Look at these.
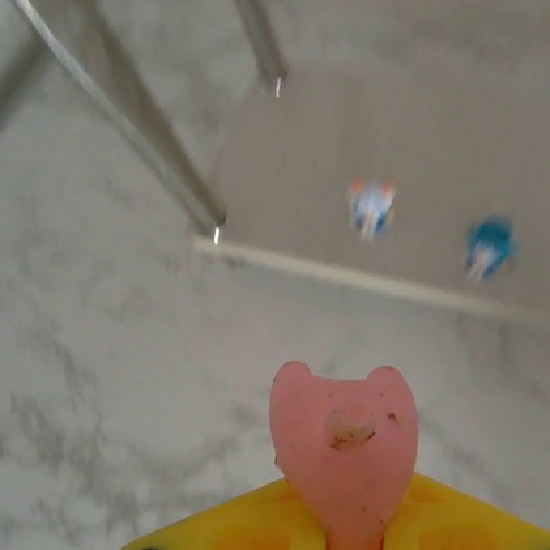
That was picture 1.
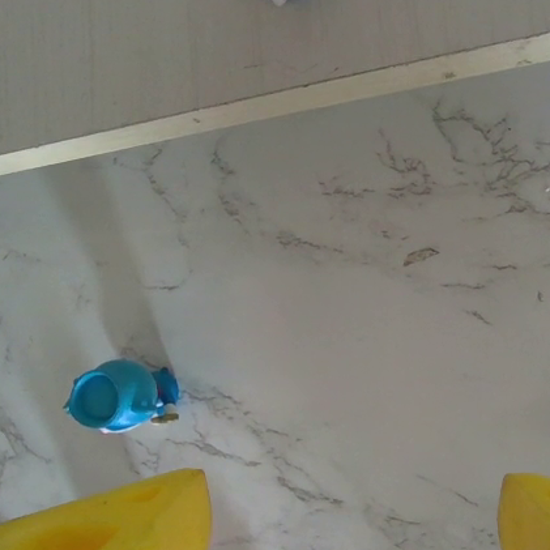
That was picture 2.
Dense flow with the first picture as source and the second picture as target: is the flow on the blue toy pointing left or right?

Left.

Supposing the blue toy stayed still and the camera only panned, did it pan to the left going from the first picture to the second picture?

No.

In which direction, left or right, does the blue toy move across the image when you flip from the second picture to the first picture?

Right.

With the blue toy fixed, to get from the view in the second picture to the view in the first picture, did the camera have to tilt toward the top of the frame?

No.

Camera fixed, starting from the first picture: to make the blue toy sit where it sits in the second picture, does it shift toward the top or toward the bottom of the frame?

Toward the bottom.

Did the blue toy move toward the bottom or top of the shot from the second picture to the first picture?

Top.

